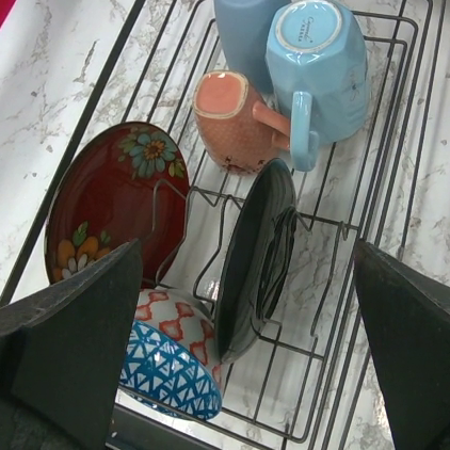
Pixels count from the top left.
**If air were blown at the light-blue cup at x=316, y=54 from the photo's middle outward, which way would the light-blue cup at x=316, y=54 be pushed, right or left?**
right

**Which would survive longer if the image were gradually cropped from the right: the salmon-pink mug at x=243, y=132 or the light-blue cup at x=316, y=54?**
the salmon-pink mug

